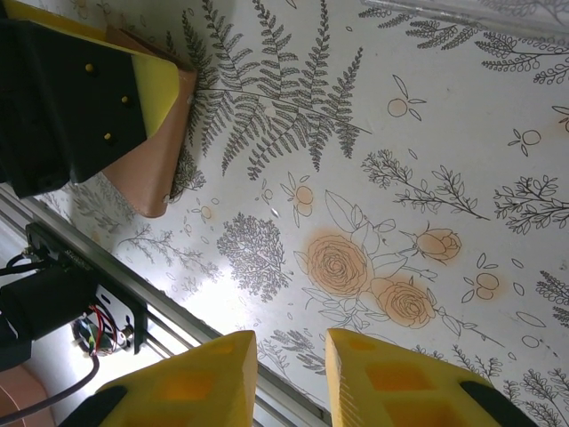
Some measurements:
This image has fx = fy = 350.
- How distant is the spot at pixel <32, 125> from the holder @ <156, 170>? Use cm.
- ~9.3 cm
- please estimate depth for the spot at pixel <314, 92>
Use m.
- ~0.171 m
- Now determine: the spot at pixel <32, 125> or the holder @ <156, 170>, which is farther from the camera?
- The holder @ <156, 170>
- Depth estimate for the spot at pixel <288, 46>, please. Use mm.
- ~170 mm
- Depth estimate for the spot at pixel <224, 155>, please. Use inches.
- ~8.5 in
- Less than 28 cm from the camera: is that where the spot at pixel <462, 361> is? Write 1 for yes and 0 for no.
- 1
